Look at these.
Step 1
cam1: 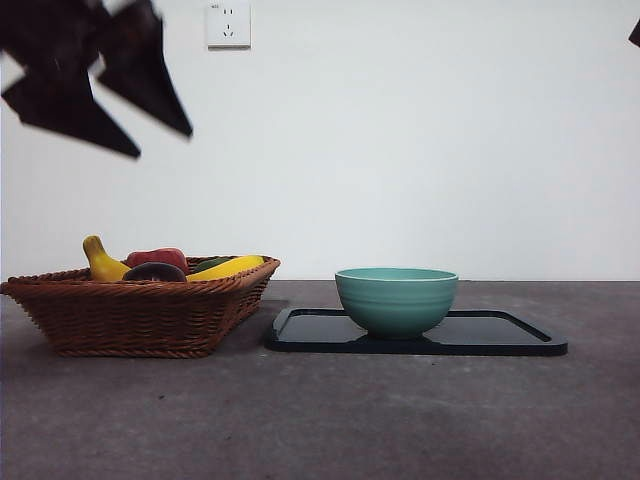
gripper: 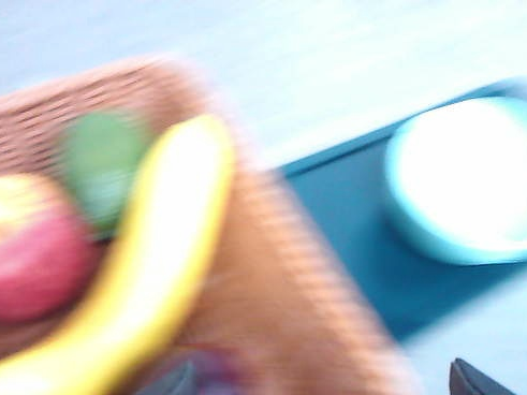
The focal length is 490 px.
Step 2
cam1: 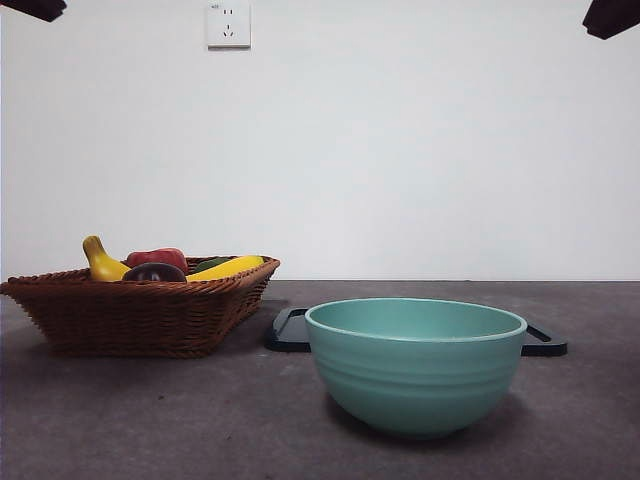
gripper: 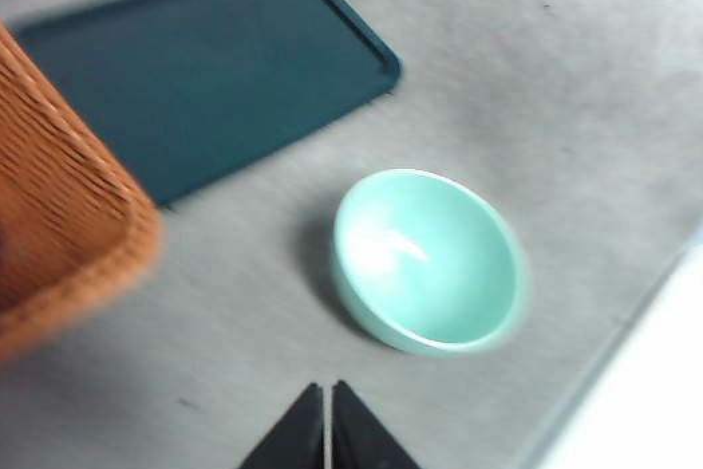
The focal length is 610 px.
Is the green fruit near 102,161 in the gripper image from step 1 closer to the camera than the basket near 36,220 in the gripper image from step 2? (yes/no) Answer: Yes.
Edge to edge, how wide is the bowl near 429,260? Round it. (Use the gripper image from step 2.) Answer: 0.12 m.
